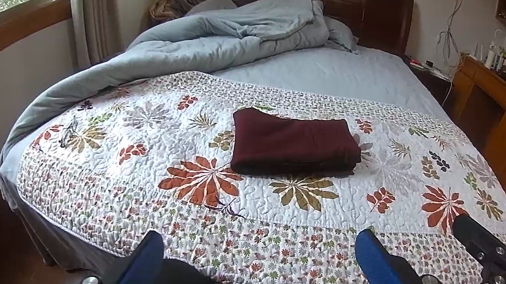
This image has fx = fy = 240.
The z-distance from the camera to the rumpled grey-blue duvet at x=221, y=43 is 109.1 cm.
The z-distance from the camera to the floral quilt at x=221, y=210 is 45.2 cm.
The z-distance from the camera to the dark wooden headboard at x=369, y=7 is 156.4 cm.
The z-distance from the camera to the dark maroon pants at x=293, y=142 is 55.6 cm.
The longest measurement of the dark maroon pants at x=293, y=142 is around 30.4 cm.
